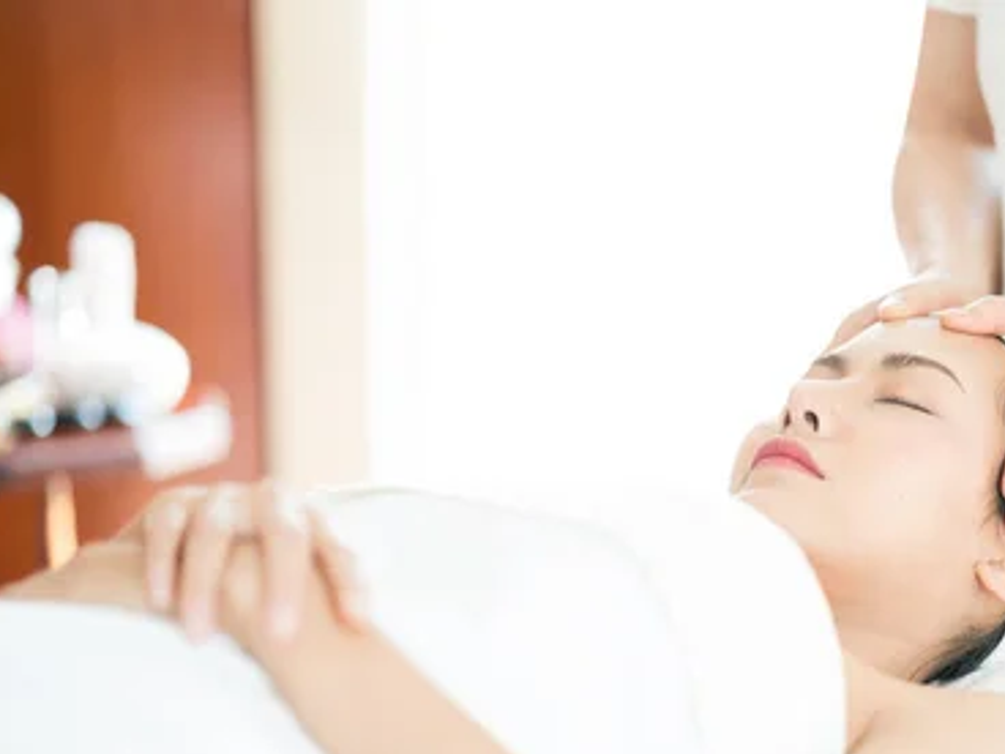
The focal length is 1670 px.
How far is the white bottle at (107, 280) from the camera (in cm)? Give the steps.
Edges: (103, 221), (103, 327)
True size ≈ 20.9 cm
Size in the image = 327 − 221 = 106 px
Depth = focal length × true size / size in the image = 1670 × 20.9 / 106 = 329.3 cm
